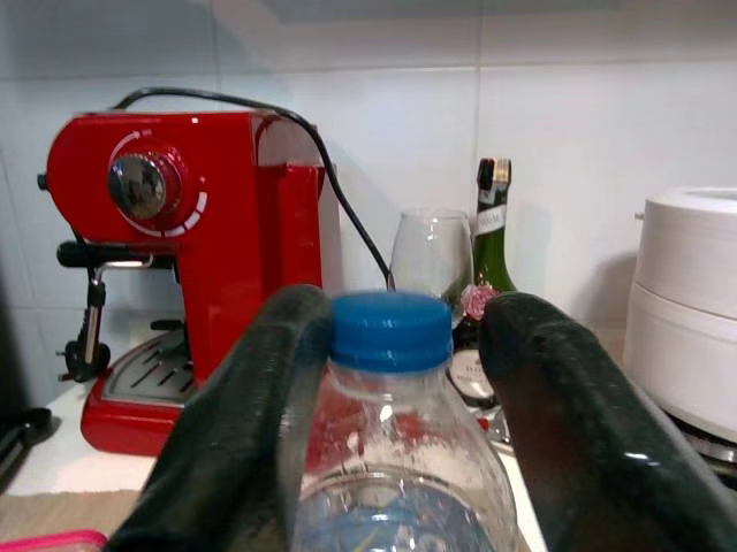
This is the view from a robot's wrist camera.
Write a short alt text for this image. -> A gripper's two dark fingers around a blue-capped bottle on a kitchen counter, with a red coffee machine behind.
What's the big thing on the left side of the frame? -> It's a red espresso machine with a round silver knob on the front.
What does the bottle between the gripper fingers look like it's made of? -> It looks like clear plastic.
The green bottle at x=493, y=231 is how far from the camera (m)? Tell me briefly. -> 0.447 meters from the camera.
